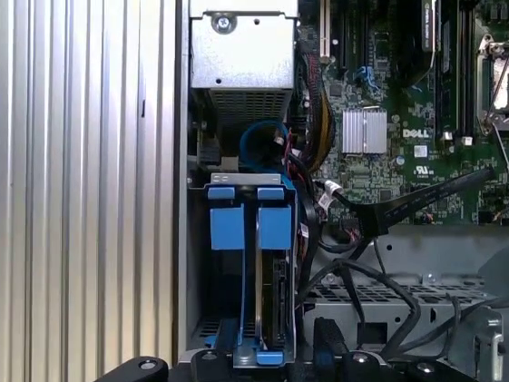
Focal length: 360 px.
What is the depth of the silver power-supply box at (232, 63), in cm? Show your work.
True size ≈ 6.2 cm
Edges: (191, 63), (294, 63)
Size in the image = 294 - 191 = 103 px
Distance = focal length × true size / size in the image = 360 × 6.2 / 103 = 21.7 cm
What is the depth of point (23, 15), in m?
0.380
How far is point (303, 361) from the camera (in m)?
0.243
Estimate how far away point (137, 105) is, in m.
0.382
